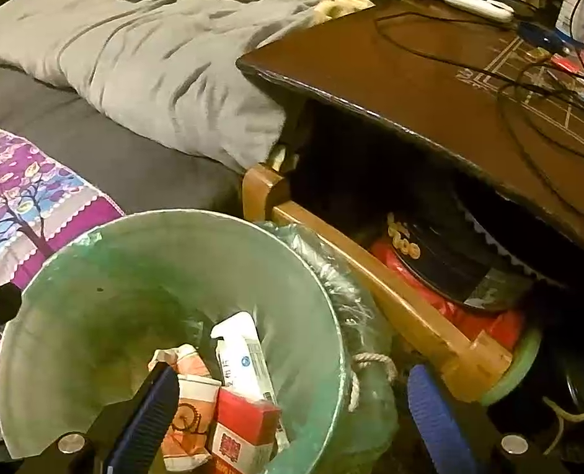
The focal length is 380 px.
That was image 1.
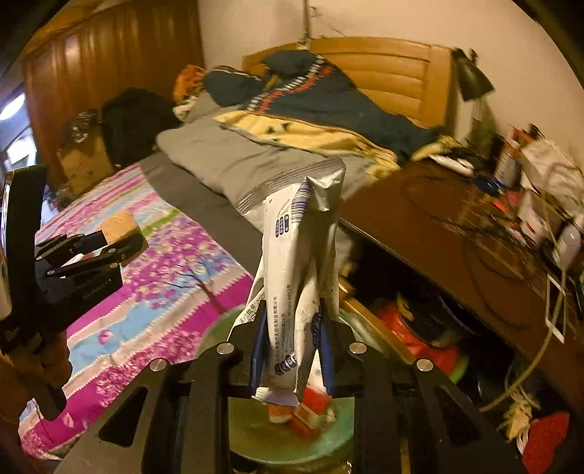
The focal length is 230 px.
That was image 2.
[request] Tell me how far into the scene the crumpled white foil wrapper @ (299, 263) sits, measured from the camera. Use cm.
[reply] Roughly 10.6cm.
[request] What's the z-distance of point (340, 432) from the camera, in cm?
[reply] Roughly 22.0cm.
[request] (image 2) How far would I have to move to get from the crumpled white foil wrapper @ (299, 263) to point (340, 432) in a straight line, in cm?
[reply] Roughly 27.2cm.
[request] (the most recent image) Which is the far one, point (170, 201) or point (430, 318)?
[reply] Point (170, 201).
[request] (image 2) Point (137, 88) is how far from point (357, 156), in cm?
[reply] Roughly 214.8cm.
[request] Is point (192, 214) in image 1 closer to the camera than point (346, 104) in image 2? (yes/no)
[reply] Yes.
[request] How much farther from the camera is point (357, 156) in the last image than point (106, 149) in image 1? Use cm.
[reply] 15.3cm.
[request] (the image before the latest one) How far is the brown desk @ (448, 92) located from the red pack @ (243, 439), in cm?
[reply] Roughly 36.2cm.
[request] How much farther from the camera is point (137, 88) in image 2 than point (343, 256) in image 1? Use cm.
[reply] 101.9cm.
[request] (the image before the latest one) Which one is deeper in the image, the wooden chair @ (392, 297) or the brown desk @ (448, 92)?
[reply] The brown desk.
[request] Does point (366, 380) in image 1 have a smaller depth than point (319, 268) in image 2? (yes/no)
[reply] No.
